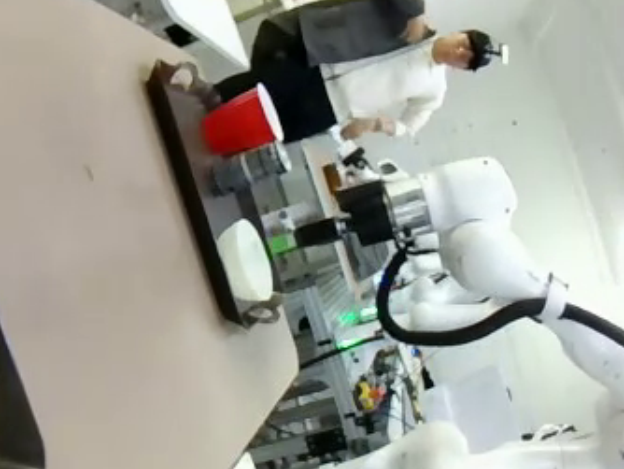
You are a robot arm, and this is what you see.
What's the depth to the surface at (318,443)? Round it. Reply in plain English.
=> Looks like 2.8 meters.
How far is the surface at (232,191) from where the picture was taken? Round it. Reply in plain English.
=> The depth is 1.1 meters.
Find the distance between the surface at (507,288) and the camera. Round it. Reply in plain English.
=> It's roughly 0.9 meters from the lens.
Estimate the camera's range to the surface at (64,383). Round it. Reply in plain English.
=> It's 0.5 meters away.
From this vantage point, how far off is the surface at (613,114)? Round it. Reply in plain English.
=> Maybe 3.8 meters.
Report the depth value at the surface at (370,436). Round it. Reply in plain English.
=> Roughly 2.7 meters from the viewpoint.
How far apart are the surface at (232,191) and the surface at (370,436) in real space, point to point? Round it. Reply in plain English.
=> Just about 1.9 meters.
